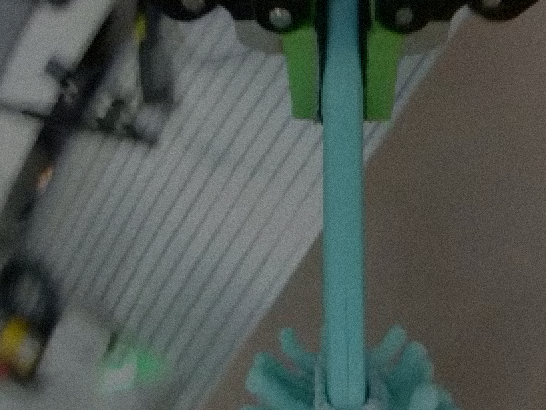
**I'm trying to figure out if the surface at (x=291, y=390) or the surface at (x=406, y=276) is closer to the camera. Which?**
Should be the surface at (x=291, y=390).

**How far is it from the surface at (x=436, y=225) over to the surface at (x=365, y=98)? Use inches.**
They're about 21 in apart.

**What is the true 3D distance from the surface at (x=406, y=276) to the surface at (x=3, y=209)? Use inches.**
I get 29 in.

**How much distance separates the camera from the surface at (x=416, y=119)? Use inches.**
Roughly 26 in from the viewpoint.

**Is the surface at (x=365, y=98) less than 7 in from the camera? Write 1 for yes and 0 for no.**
1

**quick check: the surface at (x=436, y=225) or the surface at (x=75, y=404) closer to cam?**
The surface at (x=436, y=225), I think.

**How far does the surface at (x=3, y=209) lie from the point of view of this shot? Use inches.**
38 in from the camera.

